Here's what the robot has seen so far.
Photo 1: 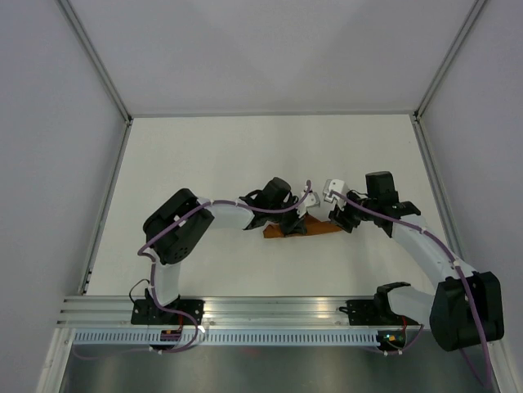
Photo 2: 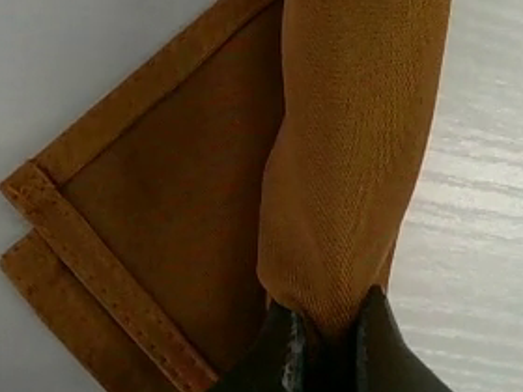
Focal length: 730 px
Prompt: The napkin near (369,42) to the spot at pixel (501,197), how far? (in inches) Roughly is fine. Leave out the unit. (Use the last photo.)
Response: 2

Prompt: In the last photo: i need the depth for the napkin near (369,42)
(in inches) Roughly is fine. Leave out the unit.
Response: 5

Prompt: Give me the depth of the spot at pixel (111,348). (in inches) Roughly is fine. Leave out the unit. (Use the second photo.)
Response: 6

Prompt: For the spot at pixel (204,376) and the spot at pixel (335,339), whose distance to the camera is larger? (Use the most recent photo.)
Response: spot at pixel (204,376)

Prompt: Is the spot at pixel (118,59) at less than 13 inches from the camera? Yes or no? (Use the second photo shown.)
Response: yes

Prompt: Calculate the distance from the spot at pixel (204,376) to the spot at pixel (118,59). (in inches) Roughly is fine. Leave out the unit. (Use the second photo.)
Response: 3

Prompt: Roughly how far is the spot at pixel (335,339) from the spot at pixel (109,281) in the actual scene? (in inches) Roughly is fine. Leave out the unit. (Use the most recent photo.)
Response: 2

